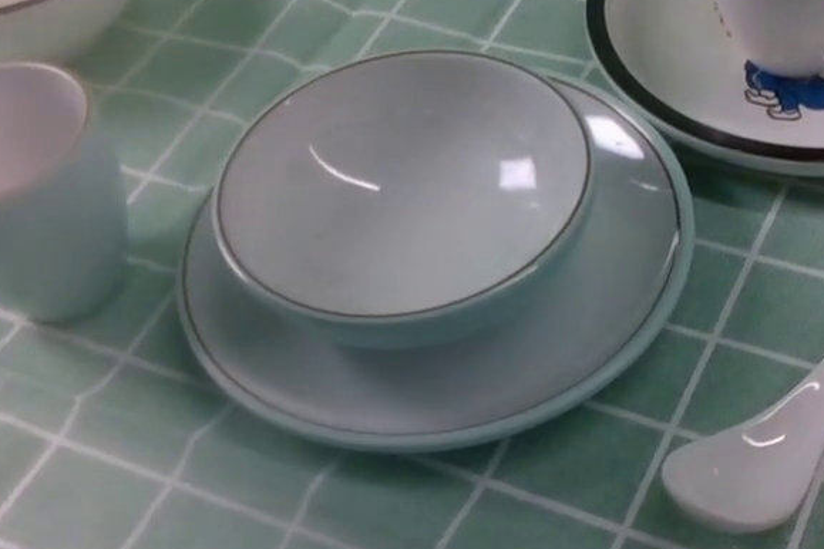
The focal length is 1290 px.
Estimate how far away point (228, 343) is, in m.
0.436
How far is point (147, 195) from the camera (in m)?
0.509
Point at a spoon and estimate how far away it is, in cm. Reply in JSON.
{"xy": [737, 475], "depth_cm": 38.1}
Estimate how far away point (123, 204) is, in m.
0.463
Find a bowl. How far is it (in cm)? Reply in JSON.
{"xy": [403, 188], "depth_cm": 44.1}
